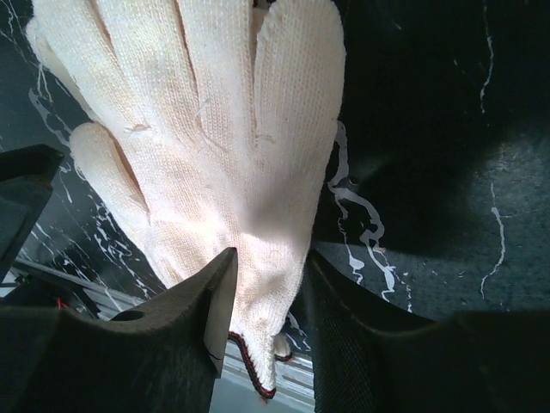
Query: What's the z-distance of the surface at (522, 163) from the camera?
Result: 96 mm
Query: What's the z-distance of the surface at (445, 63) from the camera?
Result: 90 mm
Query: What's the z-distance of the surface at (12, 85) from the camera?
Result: 201 mm
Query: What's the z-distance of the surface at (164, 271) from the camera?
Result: 202 mm
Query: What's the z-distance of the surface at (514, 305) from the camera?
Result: 127 mm
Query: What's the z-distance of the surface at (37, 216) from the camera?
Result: 150 mm
